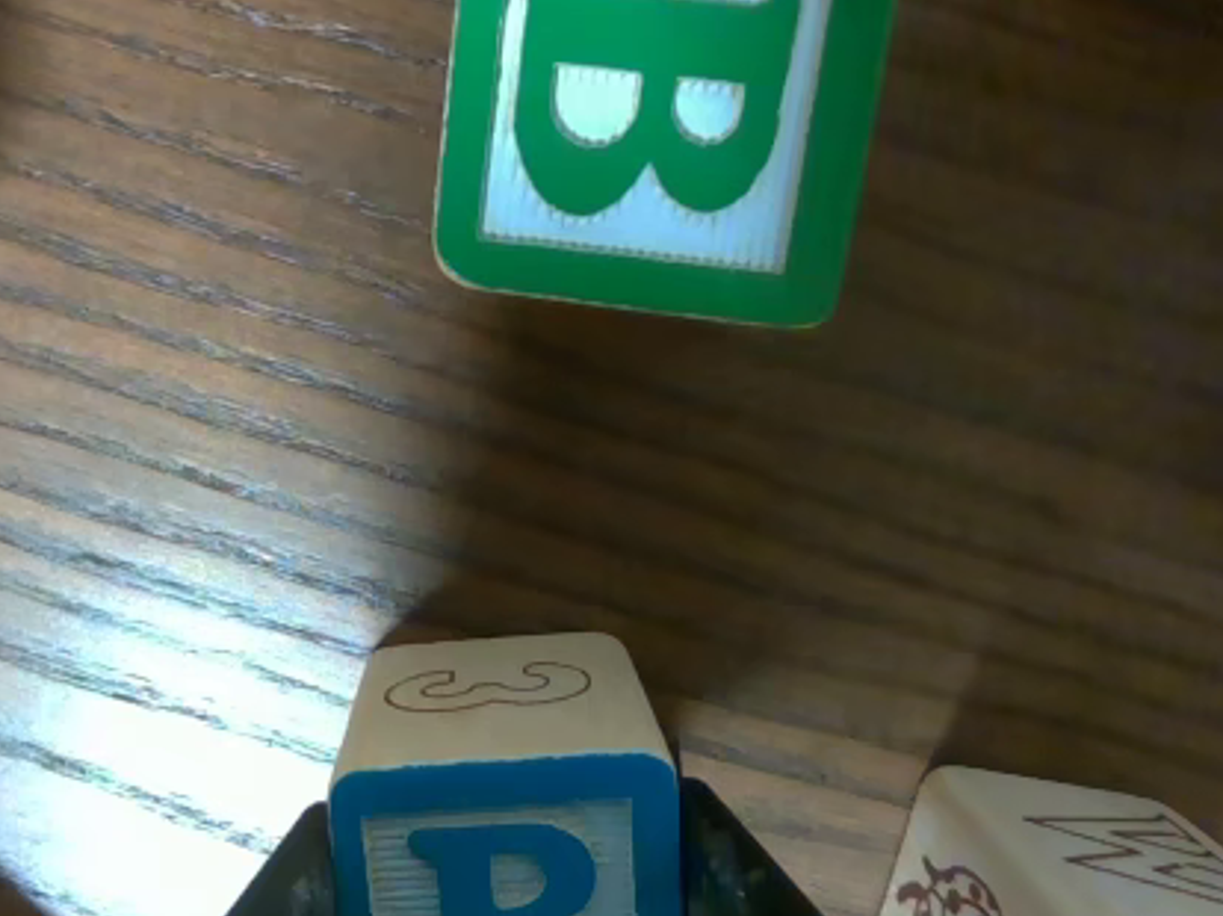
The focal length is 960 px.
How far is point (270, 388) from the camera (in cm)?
10.3
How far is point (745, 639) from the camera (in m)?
0.108
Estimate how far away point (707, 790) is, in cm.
8.8
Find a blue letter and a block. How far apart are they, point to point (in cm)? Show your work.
Blue letter: at (462, 849), depth ~ 8.1 cm
Block: at (506, 787), depth ~ 8.0 cm
Difference in the image plane ~ 0.7 cm
Depth difference = 8.1 - 8.0 = 0.1 cm
Distance = sqrt(difference in the image plane**2 + depth difference**2) = sqrt(0.7**2 + 0.1**2) = 0.7 cm
